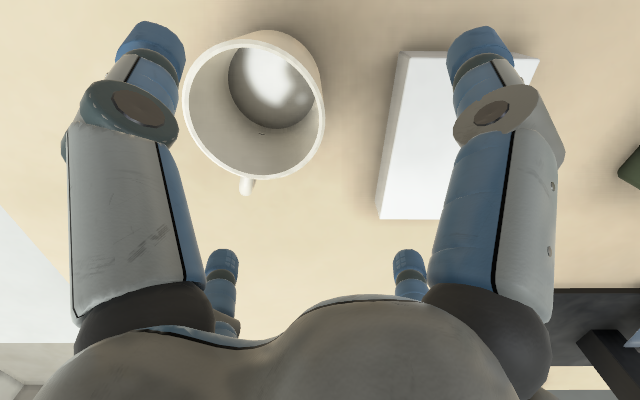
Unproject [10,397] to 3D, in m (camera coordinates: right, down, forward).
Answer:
(-2.721, 1.736, 2.366)

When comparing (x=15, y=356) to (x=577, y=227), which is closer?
(x=577, y=227)

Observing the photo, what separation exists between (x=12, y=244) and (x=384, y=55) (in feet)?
2.022

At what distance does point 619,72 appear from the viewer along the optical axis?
0.241m

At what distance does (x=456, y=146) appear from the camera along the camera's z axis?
245 millimetres

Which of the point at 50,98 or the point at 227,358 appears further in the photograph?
the point at 50,98

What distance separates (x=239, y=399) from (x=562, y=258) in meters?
0.510

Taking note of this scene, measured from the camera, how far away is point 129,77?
0.077 m

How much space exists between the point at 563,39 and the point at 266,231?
13.76 inches

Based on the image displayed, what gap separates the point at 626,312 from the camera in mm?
453

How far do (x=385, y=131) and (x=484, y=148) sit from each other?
0.216 metres

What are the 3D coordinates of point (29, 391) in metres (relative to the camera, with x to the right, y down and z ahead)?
(-2.631, 1.734, 2.438)

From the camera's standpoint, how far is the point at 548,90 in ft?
0.821

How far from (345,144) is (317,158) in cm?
3.3

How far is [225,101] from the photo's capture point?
0.230 meters

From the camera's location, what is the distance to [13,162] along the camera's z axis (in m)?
0.289

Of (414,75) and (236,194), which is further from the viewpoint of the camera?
(236,194)

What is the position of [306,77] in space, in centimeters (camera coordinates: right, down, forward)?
(-0.8, -7.1, 15.7)

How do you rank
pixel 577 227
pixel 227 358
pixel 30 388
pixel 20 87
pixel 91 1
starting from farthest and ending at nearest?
pixel 30 388
pixel 577 227
pixel 20 87
pixel 91 1
pixel 227 358

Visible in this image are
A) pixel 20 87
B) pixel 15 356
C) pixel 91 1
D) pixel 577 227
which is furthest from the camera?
pixel 15 356

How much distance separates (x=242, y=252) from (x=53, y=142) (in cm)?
23.4

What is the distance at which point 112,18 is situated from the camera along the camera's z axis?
0.703 feet

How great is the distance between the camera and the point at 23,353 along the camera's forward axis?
2120 millimetres
